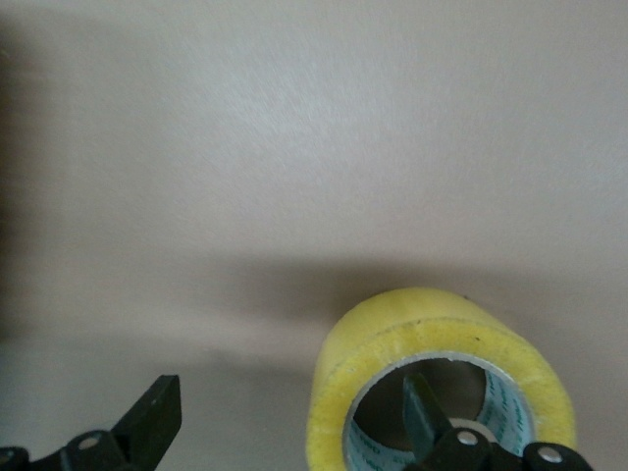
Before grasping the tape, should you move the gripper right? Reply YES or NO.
YES

